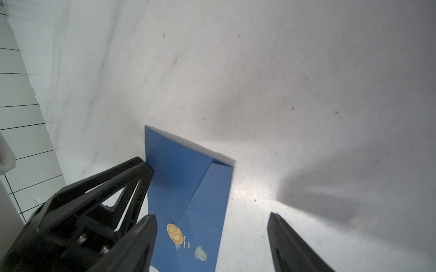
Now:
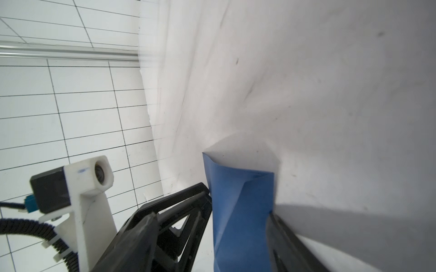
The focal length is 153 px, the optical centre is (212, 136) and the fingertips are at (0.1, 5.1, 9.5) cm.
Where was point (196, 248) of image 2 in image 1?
[138, 212]
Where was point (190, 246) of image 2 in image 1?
[131, 212]
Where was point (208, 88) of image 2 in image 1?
[136, 59]
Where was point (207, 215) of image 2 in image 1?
[148, 181]
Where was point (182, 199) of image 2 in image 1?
[116, 174]
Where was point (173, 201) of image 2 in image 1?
[104, 178]
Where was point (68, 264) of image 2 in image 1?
out of view
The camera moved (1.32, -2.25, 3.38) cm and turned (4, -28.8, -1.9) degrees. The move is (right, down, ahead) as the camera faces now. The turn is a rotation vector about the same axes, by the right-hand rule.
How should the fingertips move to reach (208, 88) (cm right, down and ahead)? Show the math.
Same point in image 1: (136, 59)
Lens distortion: small
Corrected for the turn = (136, 59) rotated by (-4, 28.8, 1.9) degrees = (221, 78)
Shift in x = 221 - 208 = 13 px
Pixels from centre = 221 - 212 = 9 px
Depth = (focal length * move right - pixels from centre * move ahead) / shift = (153 * 1.32 - 9 * 3.38) / 13 = (201.96 - 30.42) / 13 = 171.54 / 13 = 13.2 cm
Right of the camera ~ -0.3 cm
Down from the camera ~ -3.8 cm
From the fingertips = (right, down, depth) - fingertips = (-0.3, -3.8, 13.2) - (0.1, 5.1, 9.5) = (-0.4, -8.9, 3.7) cm
Between the fingers? no
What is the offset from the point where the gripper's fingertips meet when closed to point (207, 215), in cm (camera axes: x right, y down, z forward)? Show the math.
Same point in image 1: (148, 181)
Lens distortion: small, but non-square pixels can throw off triangulation
Depth by eye ~ 14.3 cm
Right of the camera ~ -0.4 cm
Down from the camera ~ 6.9 cm
From the fingertips = (right, down, depth) - fingertips = (-0.4, 6.9, 14.3) - (0.1, 5.1, 9.5) = (-0.5, 1.8, 4.8) cm
Between the fingers? no
